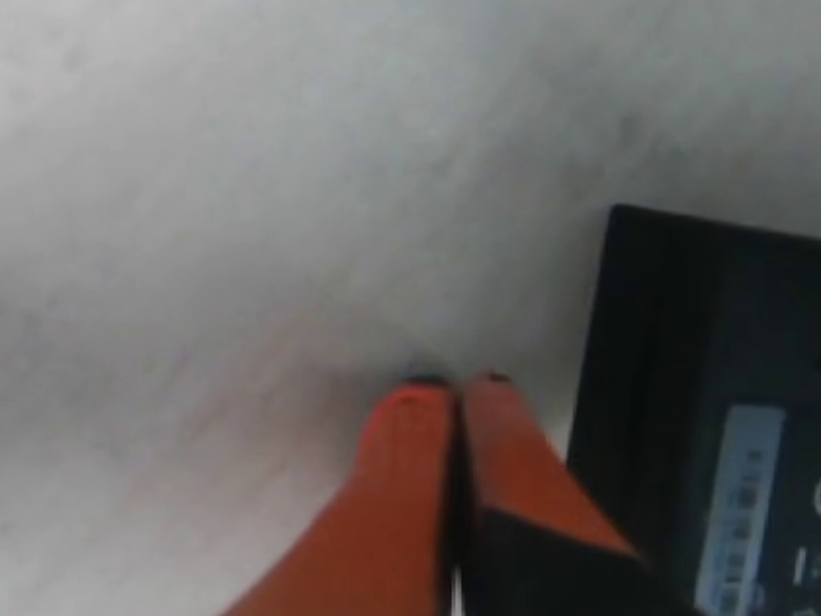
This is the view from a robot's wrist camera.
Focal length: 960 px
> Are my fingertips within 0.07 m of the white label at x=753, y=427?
Yes.
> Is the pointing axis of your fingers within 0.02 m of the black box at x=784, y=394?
No.
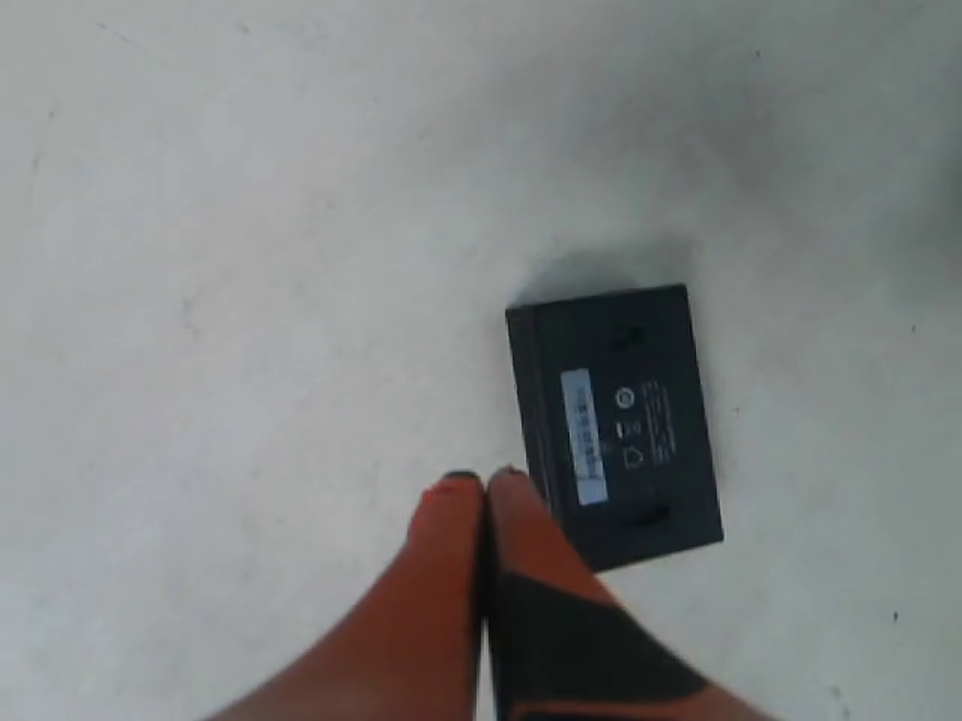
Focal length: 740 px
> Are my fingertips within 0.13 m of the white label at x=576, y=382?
Yes.
